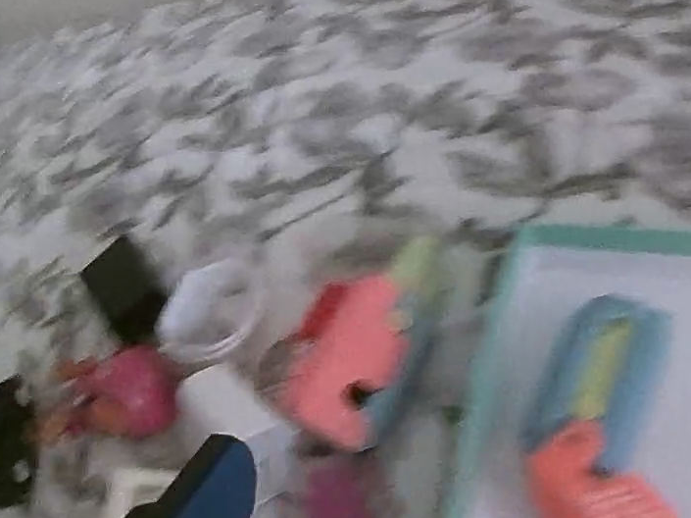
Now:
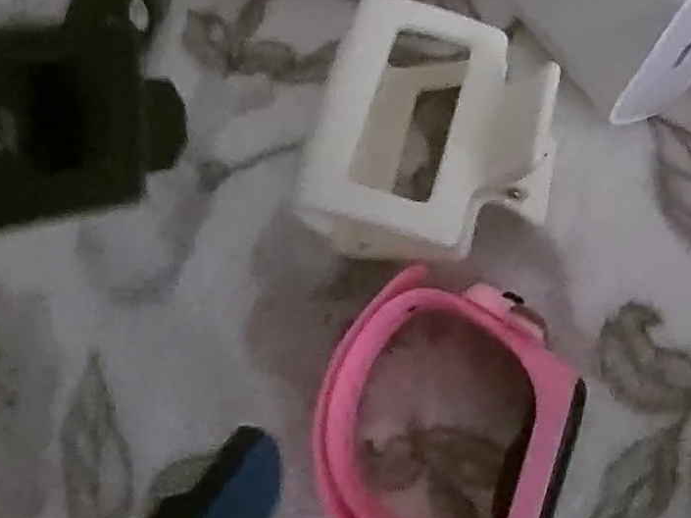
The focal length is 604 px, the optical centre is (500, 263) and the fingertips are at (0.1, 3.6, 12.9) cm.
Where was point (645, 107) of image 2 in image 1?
[269, 492]
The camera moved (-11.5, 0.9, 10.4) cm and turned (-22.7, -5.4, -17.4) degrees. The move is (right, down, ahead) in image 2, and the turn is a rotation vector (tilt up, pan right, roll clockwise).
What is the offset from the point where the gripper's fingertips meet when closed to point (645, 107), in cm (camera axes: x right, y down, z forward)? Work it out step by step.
Match in image 1: (269, 492)
Lens distortion: too large to triangulate
Estimated depth ~ 13.1 cm
Right of the camera ~ 3.3 cm
Down from the camera ~ -3.5 cm
Offset = (right, down, depth) - fingertips = (3.3, -3.5, 13.1) - (0.1, 3.6, 12.9) = (3.2, -7.1, 0.2) cm
Would the fingertips close on that exact spot? no
